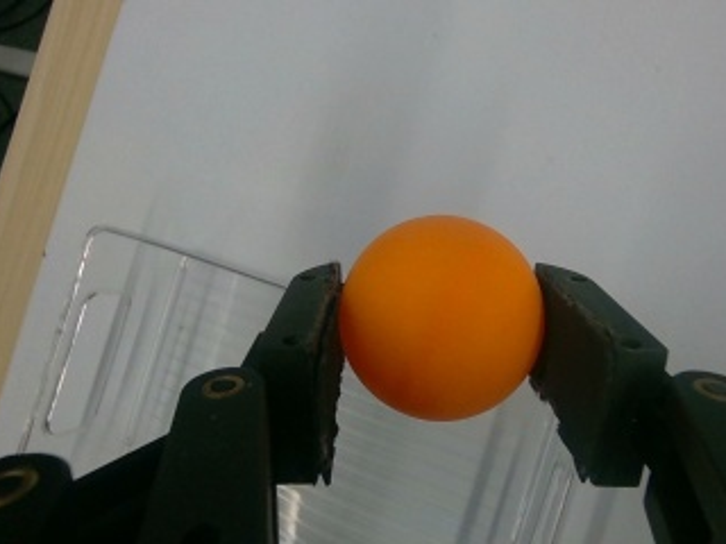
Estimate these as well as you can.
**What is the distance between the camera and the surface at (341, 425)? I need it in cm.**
It's 29.3 cm away.

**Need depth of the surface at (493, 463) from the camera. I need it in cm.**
Close to 26.3 cm.

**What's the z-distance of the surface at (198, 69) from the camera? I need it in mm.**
Around 352 mm.

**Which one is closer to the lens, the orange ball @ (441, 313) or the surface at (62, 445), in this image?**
That's the orange ball @ (441, 313).

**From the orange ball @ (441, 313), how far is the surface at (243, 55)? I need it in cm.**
About 32.1 cm.

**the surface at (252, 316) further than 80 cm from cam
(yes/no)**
No

